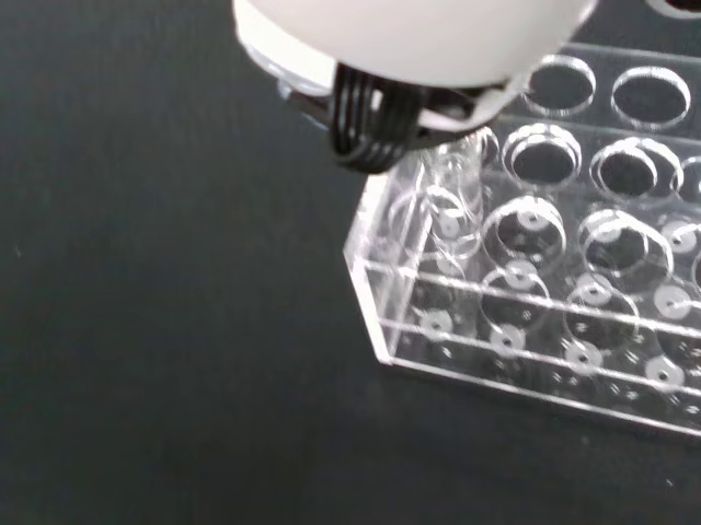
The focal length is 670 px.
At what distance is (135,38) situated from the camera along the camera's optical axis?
0.318 m

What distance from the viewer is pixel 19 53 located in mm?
324

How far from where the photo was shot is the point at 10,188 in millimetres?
286

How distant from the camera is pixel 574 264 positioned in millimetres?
231

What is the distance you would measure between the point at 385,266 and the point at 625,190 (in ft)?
0.381

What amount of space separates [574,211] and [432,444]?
9.8cm

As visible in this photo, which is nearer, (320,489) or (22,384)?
(320,489)

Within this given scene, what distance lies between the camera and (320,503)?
0.689 ft

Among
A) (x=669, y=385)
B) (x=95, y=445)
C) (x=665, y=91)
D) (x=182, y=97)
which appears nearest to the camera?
(x=669, y=385)

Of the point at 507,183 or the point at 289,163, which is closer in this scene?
the point at 507,183

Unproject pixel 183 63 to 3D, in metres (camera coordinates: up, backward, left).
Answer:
(0.091, -0.306, 0.077)

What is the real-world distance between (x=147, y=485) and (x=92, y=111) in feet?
0.554

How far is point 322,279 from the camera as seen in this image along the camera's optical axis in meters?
0.246

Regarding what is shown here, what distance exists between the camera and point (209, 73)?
301 mm

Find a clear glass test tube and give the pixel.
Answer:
[449,201]

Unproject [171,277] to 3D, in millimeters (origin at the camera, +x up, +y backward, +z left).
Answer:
(-5, -255, 69)

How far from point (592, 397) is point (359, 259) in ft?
0.319

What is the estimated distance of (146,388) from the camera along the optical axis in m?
0.236
